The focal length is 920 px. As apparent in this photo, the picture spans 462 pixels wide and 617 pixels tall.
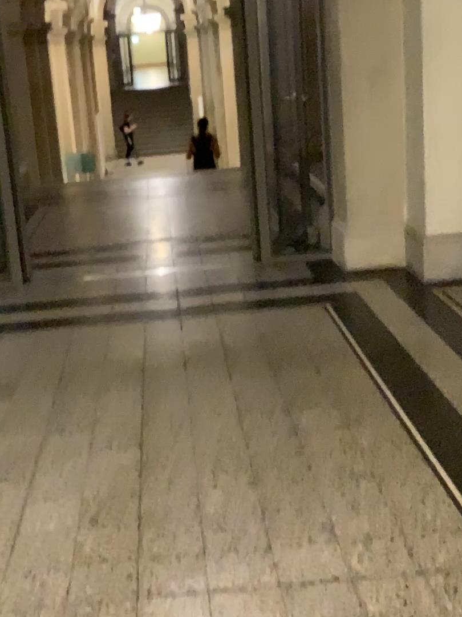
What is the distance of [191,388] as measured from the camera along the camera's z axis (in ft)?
13.8

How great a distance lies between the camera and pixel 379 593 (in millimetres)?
2596

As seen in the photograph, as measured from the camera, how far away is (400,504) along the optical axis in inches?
120

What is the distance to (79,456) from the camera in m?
3.55

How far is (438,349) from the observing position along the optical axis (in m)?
4.47

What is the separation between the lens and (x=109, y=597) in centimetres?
265

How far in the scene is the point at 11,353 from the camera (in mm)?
4817

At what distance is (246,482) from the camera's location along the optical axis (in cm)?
327

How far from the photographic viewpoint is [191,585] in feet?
8.83
